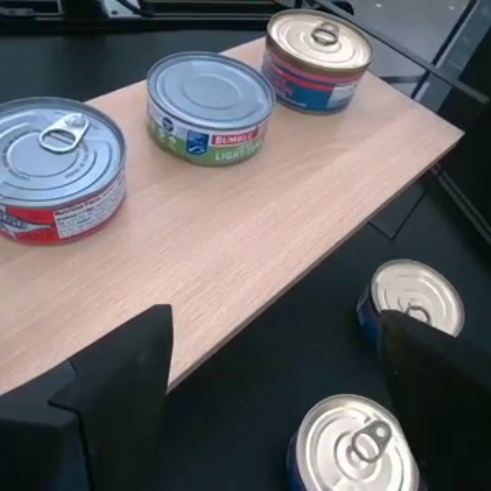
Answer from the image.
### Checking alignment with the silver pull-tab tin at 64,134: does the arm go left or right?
I'd say left.

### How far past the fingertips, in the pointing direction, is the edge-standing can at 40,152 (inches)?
5.7 in forward.

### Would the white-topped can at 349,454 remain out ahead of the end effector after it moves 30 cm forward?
no

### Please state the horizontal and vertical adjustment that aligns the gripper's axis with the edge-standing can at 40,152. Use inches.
Move the gripper 4.6 in left and 0.8 in up.

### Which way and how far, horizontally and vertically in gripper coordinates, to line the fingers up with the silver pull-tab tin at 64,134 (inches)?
It's 4.3 in left and 1.1 in up.

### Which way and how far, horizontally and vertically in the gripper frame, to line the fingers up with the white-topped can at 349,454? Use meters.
To line the gripper up with the white-topped can at 349,454 in its own frame, it should move 0.066 m right and 0.182 m down.

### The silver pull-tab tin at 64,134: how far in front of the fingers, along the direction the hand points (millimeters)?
About 159 mm along the axis.

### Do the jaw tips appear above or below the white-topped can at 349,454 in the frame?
The jaw tips appear above the white-topped can at 349,454 in the frame.

